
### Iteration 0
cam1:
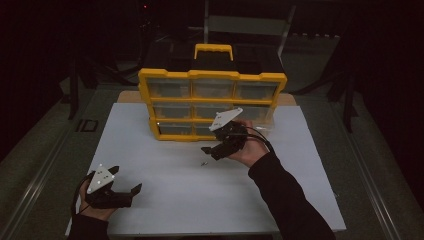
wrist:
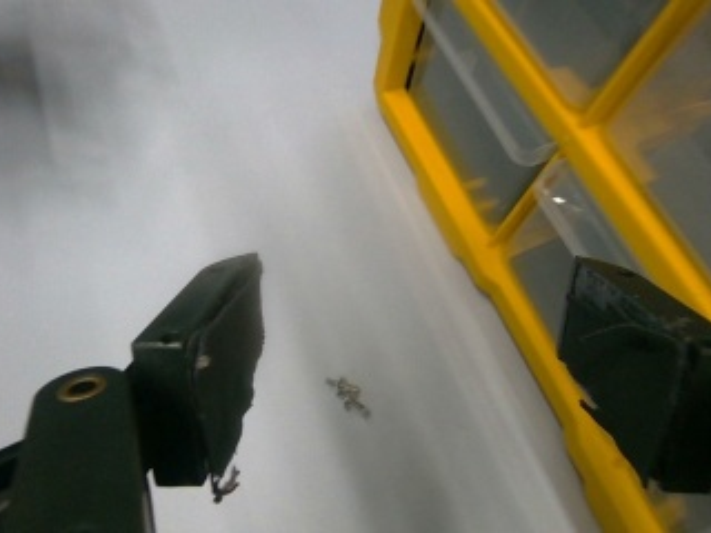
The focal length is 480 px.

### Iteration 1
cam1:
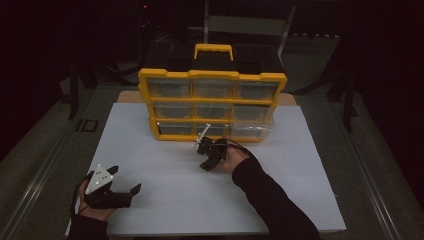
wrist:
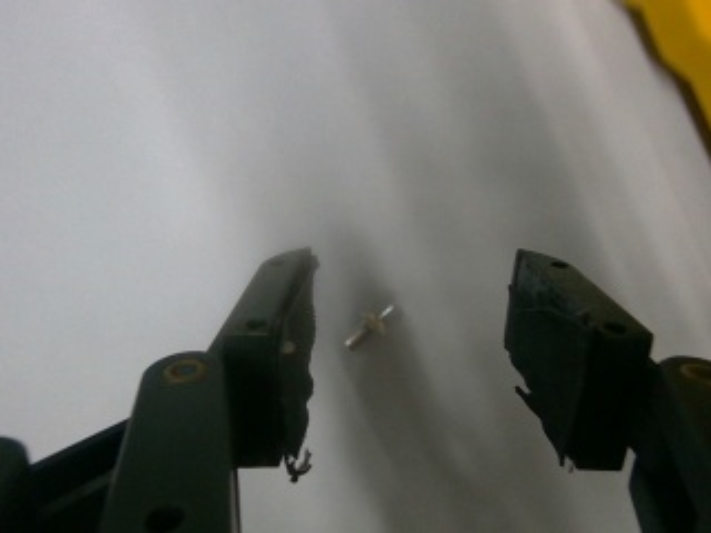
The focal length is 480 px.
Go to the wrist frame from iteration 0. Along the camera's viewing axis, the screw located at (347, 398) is 0.246m out.
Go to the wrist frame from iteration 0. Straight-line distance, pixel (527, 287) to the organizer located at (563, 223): 0.065m.
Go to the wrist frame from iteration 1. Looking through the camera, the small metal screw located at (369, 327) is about 0.136m away.
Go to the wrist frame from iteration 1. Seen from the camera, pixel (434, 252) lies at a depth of 0.137m.
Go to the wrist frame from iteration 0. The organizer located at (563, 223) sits 0.193m from the camera.
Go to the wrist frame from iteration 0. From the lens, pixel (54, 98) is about 0.308m away.
